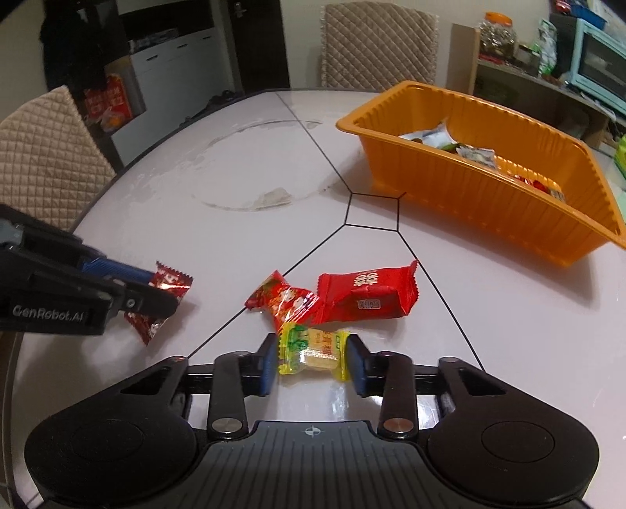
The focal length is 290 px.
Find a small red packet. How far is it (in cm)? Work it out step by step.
Position in the image: (381, 294)
Edge pixels: (321, 301), (416, 287)
Span in the image = sqrt((416 - 321)^2 + (301 - 287)^2) = 96 px
Actual span: about 5.8 cm
Depth = focal length * actual span / span in the image = 290 * 5.8 / 96 = 17.5 cm
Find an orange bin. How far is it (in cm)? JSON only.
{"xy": [450, 184], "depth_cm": 21.6}
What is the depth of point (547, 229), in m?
0.18
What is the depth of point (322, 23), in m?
0.79
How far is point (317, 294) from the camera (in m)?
0.18
